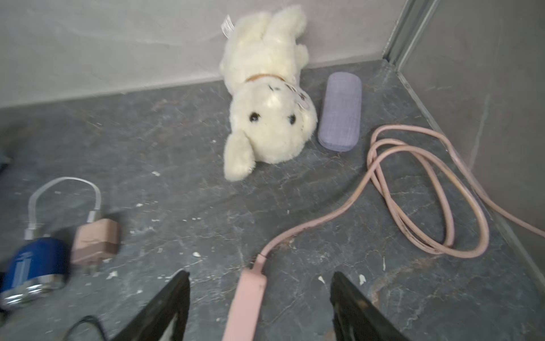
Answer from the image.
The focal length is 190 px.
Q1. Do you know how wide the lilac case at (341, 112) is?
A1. 6.3 centimetres.

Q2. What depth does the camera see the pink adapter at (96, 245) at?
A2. 24.6 centimetres.

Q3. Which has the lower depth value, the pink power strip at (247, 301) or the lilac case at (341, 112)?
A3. The pink power strip.

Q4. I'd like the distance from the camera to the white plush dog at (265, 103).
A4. 25.1 centimetres.

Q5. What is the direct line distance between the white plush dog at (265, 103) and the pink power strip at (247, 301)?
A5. 21.4 centimetres.

